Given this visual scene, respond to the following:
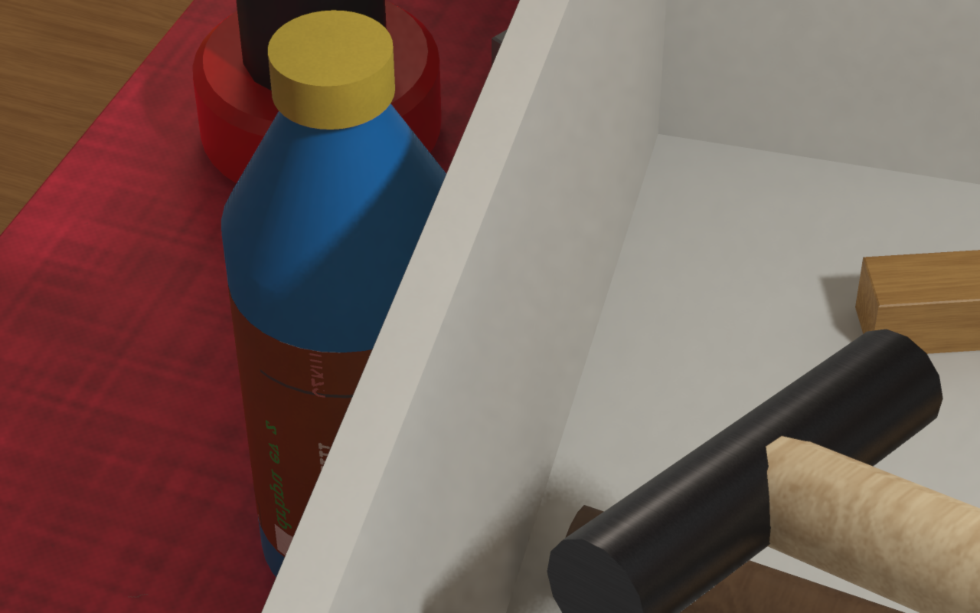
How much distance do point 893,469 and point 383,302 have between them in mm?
197

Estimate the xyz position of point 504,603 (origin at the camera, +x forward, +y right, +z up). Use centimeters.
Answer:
(59.6, 0.4, -8.4)

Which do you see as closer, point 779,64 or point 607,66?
point 607,66

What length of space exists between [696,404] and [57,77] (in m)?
1.29

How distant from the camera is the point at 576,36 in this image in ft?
1.81

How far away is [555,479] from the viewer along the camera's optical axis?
2.095ft

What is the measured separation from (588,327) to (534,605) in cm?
10.3

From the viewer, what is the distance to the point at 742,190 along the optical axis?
73.4 cm

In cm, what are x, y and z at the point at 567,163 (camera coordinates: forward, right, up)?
(57.3, 2.1, 3.9)

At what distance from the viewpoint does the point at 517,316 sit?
1.762ft

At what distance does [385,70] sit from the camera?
501 mm

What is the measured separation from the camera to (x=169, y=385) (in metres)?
0.67

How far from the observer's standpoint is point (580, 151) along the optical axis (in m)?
0.59

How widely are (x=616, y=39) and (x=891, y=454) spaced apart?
0.15 metres

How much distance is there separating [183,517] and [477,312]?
183 mm

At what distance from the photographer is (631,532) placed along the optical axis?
1.429 feet

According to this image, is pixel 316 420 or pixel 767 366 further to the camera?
pixel 767 366

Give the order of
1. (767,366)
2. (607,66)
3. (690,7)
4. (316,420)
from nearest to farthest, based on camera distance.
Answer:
(316,420) < (607,66) < (767,366) < (690,7)

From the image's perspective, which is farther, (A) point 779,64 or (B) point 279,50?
(A) point 779,64

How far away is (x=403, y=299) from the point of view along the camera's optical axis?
1.490 feet

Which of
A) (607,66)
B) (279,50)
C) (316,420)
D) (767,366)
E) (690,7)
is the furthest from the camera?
(690,7)

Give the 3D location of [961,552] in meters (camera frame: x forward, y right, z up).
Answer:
(0.427, 0.095, -0.050)

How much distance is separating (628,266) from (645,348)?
39mm
